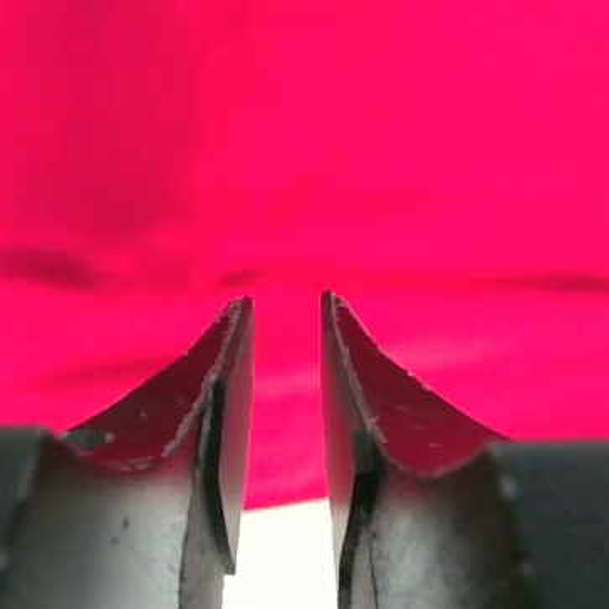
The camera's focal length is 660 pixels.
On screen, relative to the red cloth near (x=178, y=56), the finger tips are lower.
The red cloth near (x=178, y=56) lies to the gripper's left.
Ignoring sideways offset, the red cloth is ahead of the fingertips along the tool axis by 64 millimeters.
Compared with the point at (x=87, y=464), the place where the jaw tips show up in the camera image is higher.
